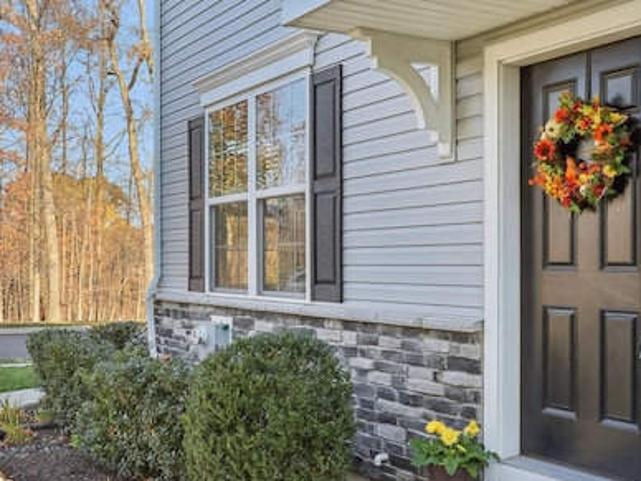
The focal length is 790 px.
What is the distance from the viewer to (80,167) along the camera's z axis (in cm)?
2051

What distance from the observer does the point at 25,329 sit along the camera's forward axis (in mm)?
16054

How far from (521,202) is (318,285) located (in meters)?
1.71

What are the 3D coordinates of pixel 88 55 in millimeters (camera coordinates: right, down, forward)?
(-5814, -4630, 19616)

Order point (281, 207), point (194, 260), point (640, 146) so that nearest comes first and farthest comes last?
1. point (640, 146)
2. point (281, 207)
3. point (194, 260)

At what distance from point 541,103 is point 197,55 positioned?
3.89 metres

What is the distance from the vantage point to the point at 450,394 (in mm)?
4031

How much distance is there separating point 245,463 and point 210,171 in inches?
142

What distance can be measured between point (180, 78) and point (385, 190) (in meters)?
3.39

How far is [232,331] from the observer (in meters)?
6.17

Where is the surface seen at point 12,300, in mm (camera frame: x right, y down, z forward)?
(-8592, 1657, 21574)

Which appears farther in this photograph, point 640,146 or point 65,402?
point 65,402

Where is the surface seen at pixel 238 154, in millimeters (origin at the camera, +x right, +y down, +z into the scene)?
(-652, -681, 6266)

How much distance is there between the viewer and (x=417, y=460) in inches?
148

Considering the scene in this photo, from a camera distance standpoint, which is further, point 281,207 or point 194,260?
point 194,260

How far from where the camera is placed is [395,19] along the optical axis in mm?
3636

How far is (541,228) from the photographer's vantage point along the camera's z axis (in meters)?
3.72

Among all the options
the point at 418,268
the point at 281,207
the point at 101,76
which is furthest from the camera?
the point at 101,76

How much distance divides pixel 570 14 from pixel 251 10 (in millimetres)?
3037

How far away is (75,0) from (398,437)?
57.1 ft

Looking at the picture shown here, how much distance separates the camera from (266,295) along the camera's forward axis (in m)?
5.81

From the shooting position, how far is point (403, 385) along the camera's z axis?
4302 mm
